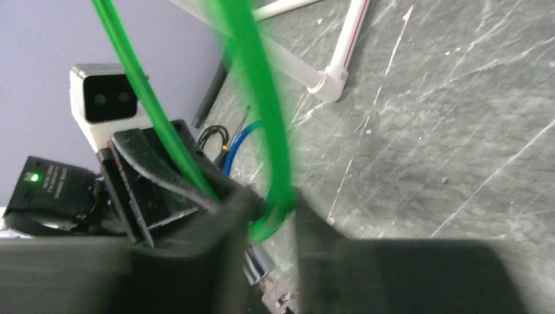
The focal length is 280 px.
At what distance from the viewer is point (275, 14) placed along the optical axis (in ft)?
2.042

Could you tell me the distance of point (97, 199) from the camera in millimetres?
264

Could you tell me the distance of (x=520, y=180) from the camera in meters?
0.236

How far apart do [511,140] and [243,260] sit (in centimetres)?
26.2

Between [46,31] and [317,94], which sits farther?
[46,31]

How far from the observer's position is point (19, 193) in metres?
0.235

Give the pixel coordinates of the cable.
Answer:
(272, 163)

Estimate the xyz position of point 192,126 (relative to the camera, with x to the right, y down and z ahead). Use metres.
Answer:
(-0.244, -0.079, 0.771)

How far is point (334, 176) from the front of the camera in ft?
1.257

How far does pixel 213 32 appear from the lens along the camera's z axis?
752 millimetres

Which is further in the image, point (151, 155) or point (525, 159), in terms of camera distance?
point (525, 159)

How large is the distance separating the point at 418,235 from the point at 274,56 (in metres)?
0.253

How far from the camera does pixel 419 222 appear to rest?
286 mm

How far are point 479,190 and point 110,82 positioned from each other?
0.327m

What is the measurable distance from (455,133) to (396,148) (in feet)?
0.202

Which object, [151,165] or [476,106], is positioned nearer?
[151,165]

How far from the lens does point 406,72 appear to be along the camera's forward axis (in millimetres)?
348

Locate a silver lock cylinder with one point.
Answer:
(258, 263)

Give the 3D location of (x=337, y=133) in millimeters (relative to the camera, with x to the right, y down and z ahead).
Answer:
(77, -32, 402)
